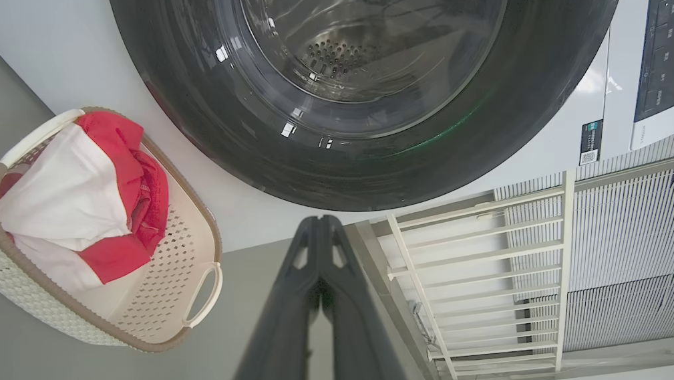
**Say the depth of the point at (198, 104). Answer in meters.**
Around 0.405 m

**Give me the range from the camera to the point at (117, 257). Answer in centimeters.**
Around 38.7 cm

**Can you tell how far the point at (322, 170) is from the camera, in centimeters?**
Around 46.1 cm

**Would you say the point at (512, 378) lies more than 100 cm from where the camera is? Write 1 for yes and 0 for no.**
1

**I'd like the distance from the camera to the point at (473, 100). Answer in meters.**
Around 0.388 m

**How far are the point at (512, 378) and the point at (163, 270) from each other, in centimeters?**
Around 250.8 cm

